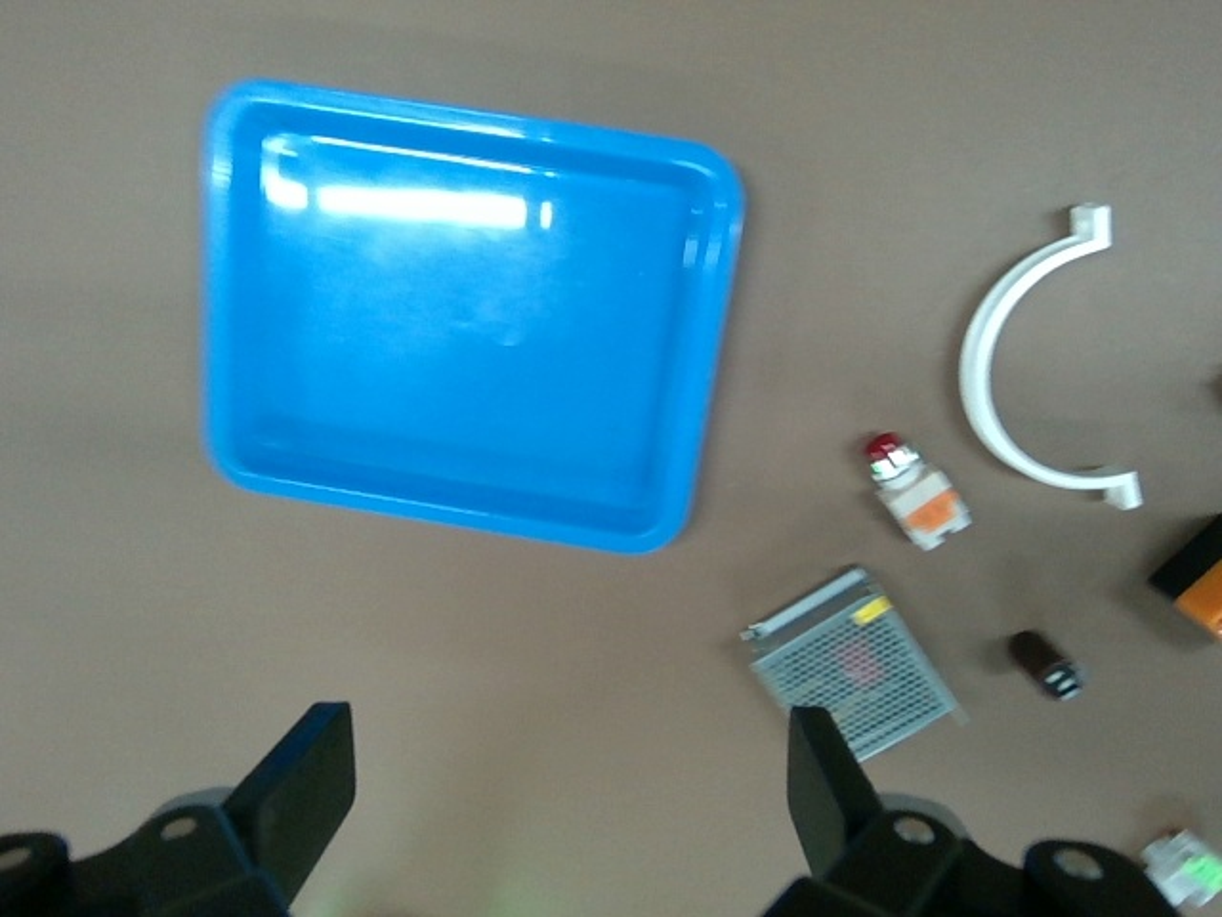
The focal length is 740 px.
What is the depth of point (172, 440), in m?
0.537
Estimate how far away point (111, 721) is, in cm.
59.9
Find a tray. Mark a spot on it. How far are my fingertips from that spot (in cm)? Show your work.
Where the fingertips would meet: pixel (570, 746), depth ≈ 16.4 cm
Tray: pixel (464, 319), depth ≈ 50.2 cm
Forward = object depth − fingertip depth = 50.2 − 16.4 = 33.8 cm
Right of the fingertips ≈ -9.3 cm
Down from the fingertips ≈ -16.2 cm
Distance = √(forward² + right² + down²) = √(33.8² + (-9.3)² + (-16.2)²) = 38.6 cm
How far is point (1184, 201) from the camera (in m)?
0.460
